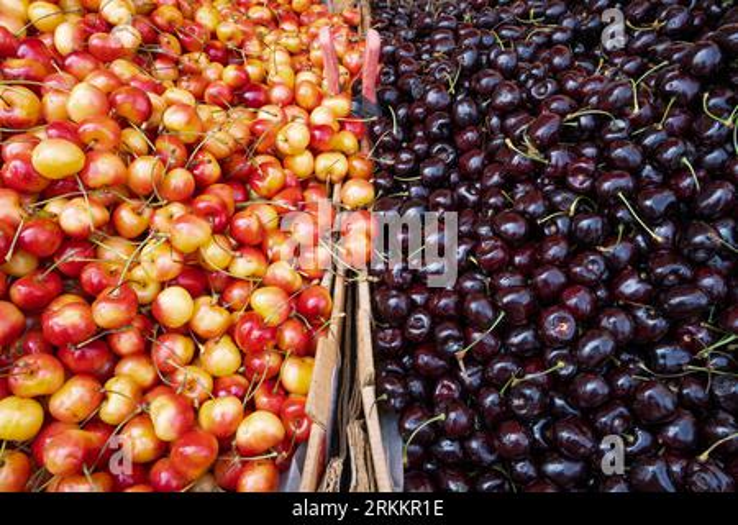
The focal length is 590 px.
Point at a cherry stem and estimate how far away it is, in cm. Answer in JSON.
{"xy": [532, 376], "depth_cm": 28.1}
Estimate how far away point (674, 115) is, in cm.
30.5
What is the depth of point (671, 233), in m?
0.290
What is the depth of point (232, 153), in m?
0.385
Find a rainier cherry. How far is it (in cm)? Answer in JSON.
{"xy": [259, 433], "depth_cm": 29.4}
